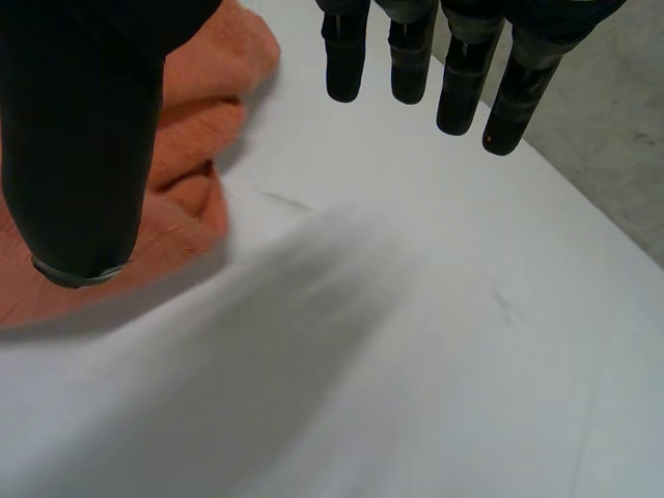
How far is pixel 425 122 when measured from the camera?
512 millimetres

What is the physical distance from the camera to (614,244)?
22.89 inches

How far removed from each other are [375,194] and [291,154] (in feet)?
0.27

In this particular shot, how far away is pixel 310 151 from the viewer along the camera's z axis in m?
0.36

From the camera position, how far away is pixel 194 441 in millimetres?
190

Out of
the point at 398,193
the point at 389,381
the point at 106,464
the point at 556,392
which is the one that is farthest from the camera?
the point at 398,193

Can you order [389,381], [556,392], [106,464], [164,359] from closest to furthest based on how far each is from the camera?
[106,464] → [164,359] → [389,381] → [556,392]

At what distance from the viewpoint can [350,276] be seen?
298mm

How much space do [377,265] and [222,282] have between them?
125mm

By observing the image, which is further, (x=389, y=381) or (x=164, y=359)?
(x=389, y=381)

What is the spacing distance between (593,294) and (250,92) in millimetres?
425

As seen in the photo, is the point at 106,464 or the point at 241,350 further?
the point at 241,350

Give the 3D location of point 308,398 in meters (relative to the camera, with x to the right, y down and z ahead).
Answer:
(-0.011, 0.086, 0.229)

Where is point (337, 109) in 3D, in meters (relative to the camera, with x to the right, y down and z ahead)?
(0.010, -0.143, 0.429)

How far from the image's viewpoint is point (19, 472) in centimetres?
15.7

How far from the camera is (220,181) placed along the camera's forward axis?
0.965 feet

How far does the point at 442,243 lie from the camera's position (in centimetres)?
37.5

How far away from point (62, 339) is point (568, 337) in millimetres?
399

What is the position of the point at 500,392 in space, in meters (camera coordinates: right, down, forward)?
(0.127, 0.108, 0.299)

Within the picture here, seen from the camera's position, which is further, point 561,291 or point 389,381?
point 561,291

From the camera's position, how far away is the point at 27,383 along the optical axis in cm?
17.4

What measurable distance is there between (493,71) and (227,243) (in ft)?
1.89

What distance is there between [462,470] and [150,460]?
178 mm
